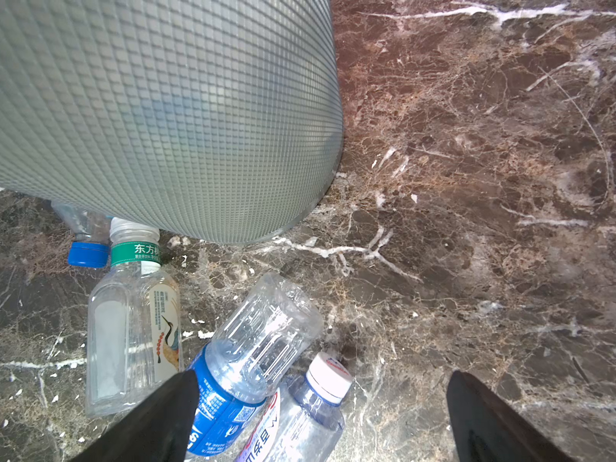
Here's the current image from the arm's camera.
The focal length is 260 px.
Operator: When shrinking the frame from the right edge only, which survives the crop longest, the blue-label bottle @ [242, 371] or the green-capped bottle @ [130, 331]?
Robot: the green-capped bottle
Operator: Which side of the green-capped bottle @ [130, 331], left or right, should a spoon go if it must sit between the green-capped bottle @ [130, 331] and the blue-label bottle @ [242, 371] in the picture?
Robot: right
